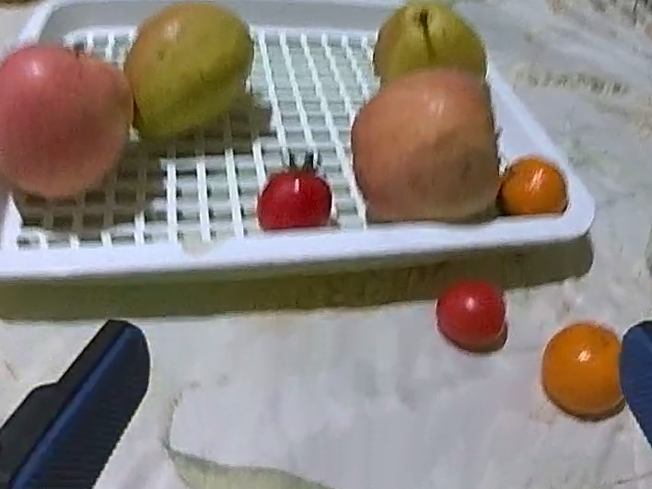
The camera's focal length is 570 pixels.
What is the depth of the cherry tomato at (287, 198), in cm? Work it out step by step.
True span ≈ 3.3 cm
Edge pixels: (257, 201), (331, 194)
Span in pixels = sqrt((331 - 257)^2 + (201 - 194)^2) = 74 px
Depth = focal length * true span / span in pixels = 570 * 3.3 / 74 = 25.4 cm
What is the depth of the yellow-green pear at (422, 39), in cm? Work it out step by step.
True span ≈ 6.2 cm
Edge pixels: (375, 42), (479, 37)
Span in pixels = sqrt((479 - 375)^2 + (42 - 37)^2) = 104 px
Depth = focal length * true span / span in pixels = 570 * 6.2 / 104 = 34.0 cm
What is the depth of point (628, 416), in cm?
22.0
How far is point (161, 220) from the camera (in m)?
0.251
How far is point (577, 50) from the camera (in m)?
0.486
